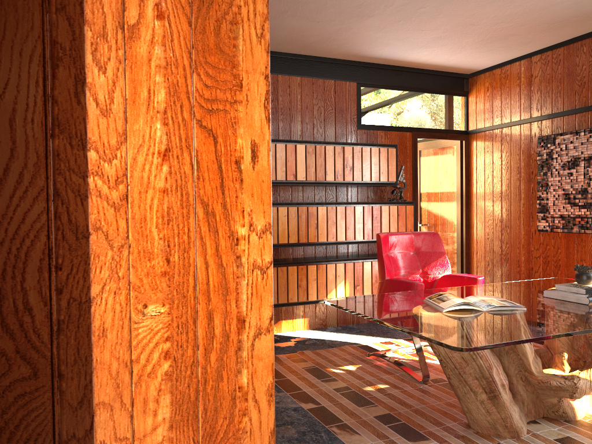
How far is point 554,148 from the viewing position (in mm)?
4514

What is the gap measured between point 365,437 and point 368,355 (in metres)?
1.36

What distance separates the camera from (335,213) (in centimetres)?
459

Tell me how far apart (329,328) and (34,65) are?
4316mm

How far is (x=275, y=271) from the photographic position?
437 centimetres

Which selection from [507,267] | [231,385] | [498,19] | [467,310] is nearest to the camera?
[231,385]

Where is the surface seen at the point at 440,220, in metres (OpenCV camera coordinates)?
(1.66, -0.02, 5.90)

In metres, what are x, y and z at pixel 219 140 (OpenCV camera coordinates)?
(-0.14, -0.15, 0.97)

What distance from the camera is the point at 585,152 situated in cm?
424

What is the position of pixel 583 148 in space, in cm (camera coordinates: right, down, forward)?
(239, -61, 427)

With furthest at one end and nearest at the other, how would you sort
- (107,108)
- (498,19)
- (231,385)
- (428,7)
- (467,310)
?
(498,19), (428,7), (467,310), (231,385), (107,108)

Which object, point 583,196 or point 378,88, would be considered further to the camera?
point 378,88

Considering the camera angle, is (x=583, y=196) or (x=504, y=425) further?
(x=583, y=196)

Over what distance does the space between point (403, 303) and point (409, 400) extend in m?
0.70

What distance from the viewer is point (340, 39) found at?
433cm

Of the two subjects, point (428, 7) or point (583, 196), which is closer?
point (428, 7)

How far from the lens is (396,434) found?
2.59m

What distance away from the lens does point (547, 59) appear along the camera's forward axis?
15.3 feet

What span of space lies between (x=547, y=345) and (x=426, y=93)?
3.13 m

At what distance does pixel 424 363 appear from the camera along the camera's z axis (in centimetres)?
333

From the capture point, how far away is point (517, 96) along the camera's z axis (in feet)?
16.3

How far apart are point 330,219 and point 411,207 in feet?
2.86

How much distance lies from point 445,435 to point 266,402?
1904 millimetres
